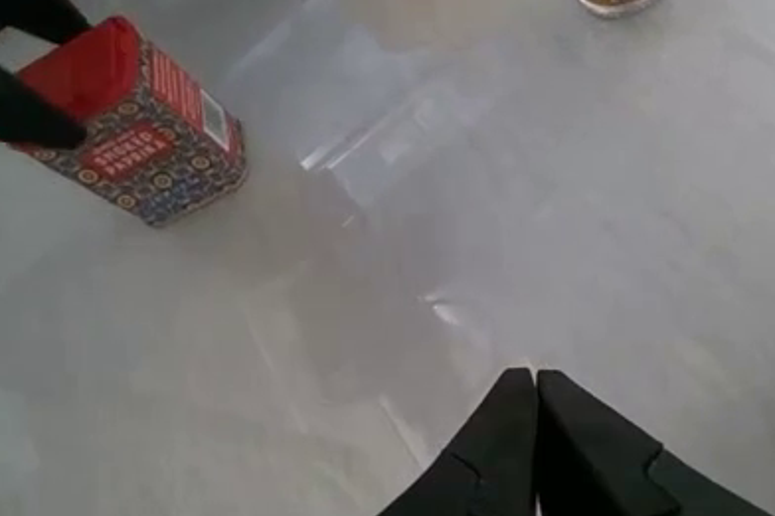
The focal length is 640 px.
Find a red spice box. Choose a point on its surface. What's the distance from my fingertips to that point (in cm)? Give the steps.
Where the fingertips would meet: at (537, 395), depth: about 10.9 cm
Red spice box: at (161, 159), depth: about 29.4 cm
Forward = object depth - fingertip depth = 29.4 - 10.9 = 18.5 cm
Right of the fingertips: about -15.5 cm
Down from the fingertips: about -7.7 cm
Total distance = sqrt(forward^2 + right^2 + down^2) = sqrt(18.5^2 + (-15.5)^2 + (-7.7)^2) = 25.3 cm
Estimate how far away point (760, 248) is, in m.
0.229
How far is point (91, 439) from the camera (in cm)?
29.9
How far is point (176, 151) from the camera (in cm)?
29.4
